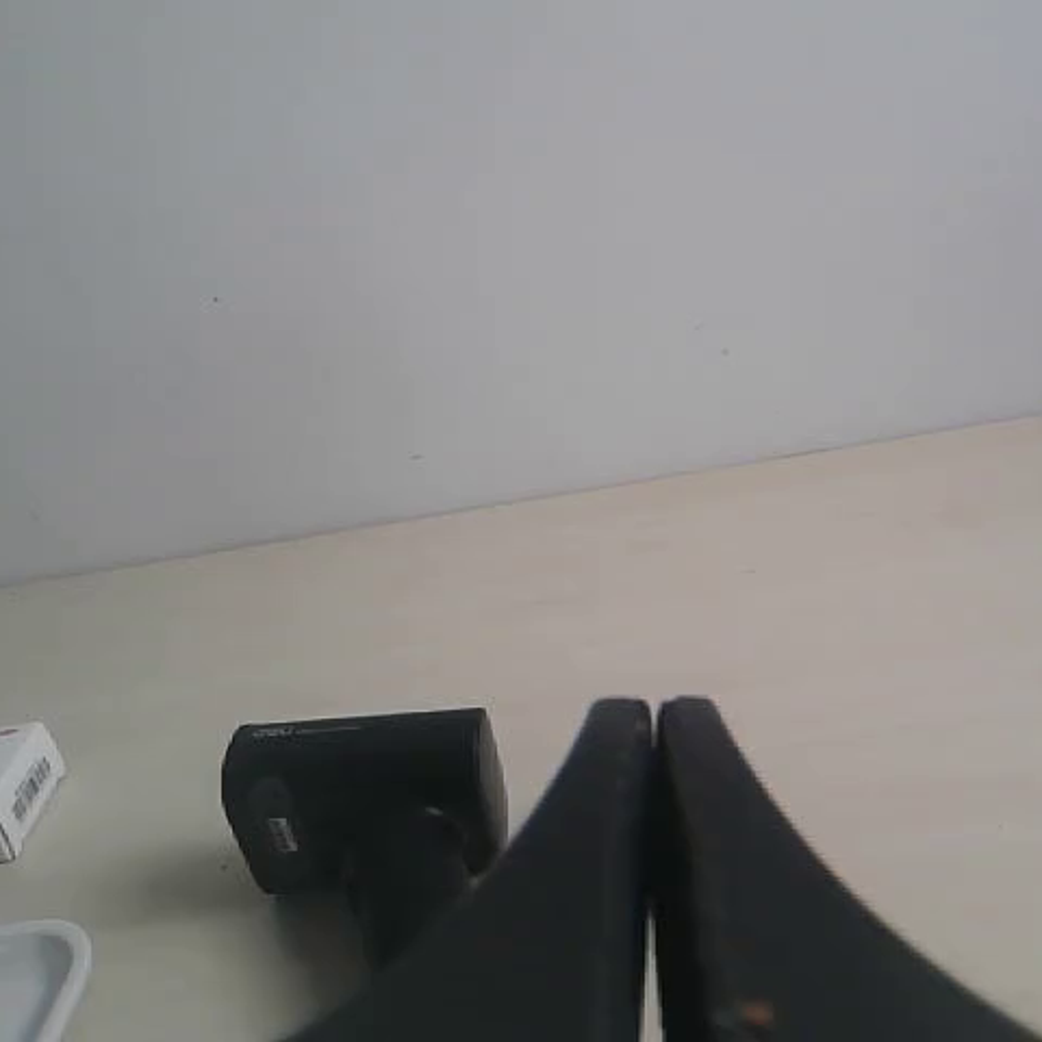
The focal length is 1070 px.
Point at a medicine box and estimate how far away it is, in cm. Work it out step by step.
Pixel: (5, 793)
Edge pixels: (10, 726), (10, 862)
Size in the image = 862 - 726 = 136 px
Physical size ~ 6.0 cm
Depth = focal length * physical size / size in the image = 1070 * 6.0 / 136 = 47.2 cm
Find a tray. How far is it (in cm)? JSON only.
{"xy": [11, 967], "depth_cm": 39.9}
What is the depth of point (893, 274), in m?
0.659
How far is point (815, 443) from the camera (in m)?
0.711
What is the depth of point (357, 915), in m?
0.353
